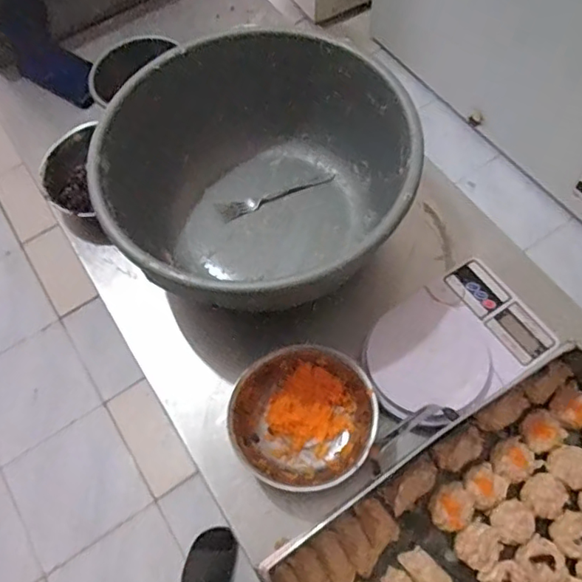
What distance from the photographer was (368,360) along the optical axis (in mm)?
652

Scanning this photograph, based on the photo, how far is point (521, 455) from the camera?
23.44 inches

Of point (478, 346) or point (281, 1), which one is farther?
point (281, 1)

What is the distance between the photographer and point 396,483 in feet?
1.947

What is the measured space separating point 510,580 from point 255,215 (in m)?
0.530

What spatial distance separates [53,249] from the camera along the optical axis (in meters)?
1.761

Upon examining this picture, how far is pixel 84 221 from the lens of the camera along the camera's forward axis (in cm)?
78.3

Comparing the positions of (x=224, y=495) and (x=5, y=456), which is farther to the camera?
(x=5, y=456)

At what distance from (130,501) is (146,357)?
0.829 metres

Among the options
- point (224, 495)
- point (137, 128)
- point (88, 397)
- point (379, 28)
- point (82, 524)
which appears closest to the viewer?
point (224, 495)

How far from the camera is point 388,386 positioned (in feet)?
2.097

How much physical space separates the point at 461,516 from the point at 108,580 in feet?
3.412

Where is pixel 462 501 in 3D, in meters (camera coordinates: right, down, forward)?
(0.177, 0.217, 0.580)

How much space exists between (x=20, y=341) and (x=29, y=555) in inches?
23.51

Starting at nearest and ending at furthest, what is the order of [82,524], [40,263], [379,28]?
1. [82,524]
2. [40,263]
3. [379,28]

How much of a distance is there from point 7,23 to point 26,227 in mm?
1001

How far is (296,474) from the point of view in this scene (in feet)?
2.048

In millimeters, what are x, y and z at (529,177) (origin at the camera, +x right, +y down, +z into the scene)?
(759, -361, 1790)

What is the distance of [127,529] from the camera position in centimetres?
136.9

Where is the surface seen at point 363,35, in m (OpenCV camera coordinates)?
(0.270, -0.949, 2.083)

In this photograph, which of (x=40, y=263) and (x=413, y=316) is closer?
(x=413, y=316)

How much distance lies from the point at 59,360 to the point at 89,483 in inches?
14.91

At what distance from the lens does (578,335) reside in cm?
67.9
